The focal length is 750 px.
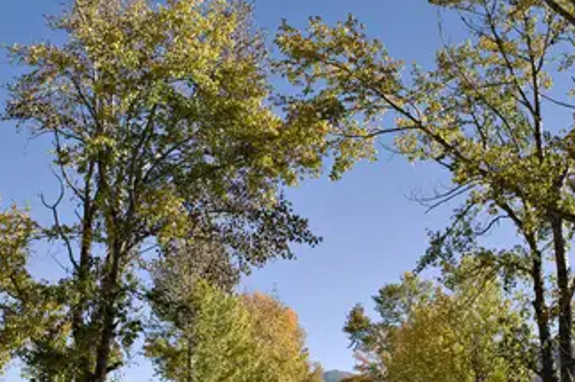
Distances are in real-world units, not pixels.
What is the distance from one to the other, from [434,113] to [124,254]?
9.84 meters

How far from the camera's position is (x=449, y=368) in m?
33.9

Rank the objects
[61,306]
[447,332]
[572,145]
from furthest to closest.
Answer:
[447,332] → [61,306] → [572,145]

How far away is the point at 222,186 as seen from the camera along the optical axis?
19.7 metres

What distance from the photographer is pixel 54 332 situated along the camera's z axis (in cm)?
2036

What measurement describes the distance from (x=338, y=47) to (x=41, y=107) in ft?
31.6

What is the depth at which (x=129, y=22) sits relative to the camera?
73.7 ft

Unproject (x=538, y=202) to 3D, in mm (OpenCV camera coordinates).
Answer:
(4745, 222, 14112)

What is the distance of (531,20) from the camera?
20949mm

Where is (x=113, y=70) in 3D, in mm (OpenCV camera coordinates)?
(-4928, -3402, 21315)

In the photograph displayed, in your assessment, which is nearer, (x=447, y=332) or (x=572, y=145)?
(x=572, y=145)

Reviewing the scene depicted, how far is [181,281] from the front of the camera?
3771 cm

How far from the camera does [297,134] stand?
17374mm

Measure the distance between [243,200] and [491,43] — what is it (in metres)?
8.41

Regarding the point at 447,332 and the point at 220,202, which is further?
the point at 447,332

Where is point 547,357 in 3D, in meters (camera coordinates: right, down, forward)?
(6.73, 4.33, 19.19)

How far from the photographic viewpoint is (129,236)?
21.3 meters

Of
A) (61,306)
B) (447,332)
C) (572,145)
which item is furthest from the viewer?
(447,332)

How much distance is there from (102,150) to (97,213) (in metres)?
1.91

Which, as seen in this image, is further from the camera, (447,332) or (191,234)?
(447,332)

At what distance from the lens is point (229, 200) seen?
21.4 metres

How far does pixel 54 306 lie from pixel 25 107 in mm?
5941

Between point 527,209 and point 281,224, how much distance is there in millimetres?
6999
